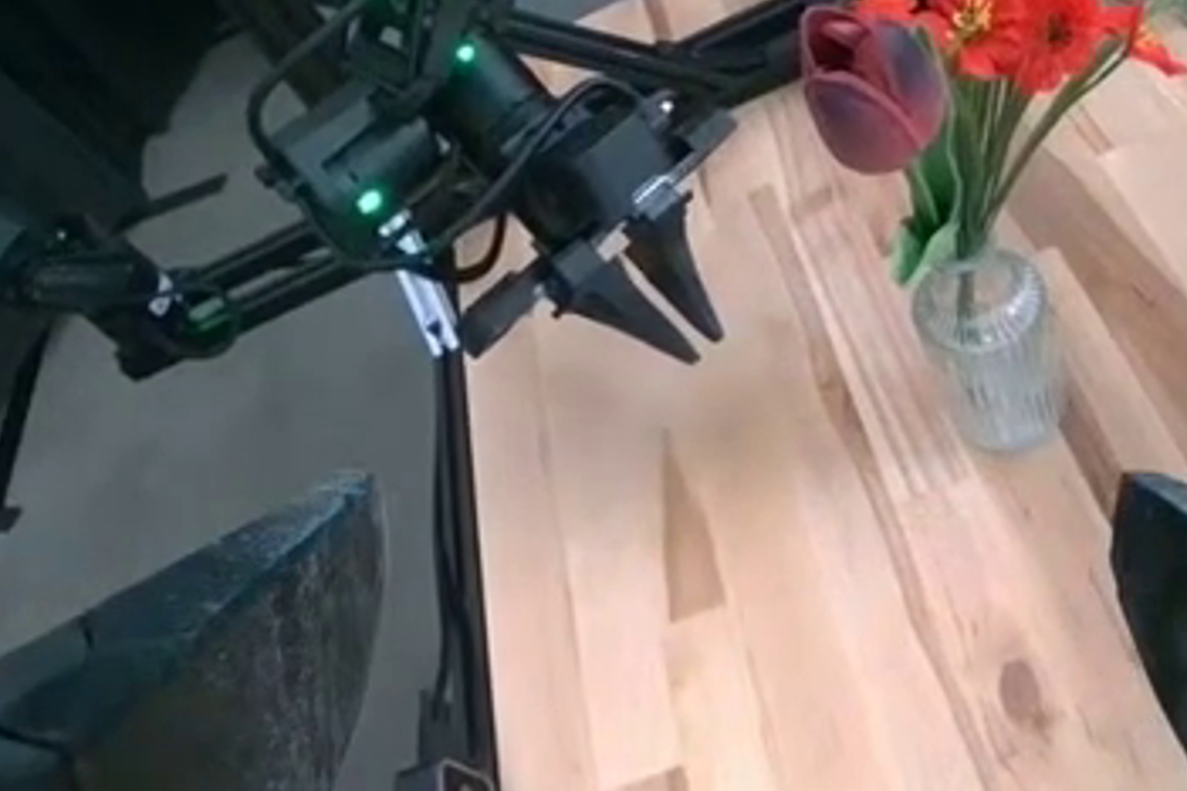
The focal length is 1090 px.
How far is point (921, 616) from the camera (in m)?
0.50
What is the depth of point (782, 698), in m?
0.50
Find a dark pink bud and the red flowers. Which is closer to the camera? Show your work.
Dark pink bud: pixel (867, 82), depth ≈ 28.0 cm
Red flowers: pixel (1022, 1), depth ≈ 35.3 cm
Depths: 28.0 < 35.3
Closer to the camera: dark pink bud
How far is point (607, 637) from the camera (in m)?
0.56
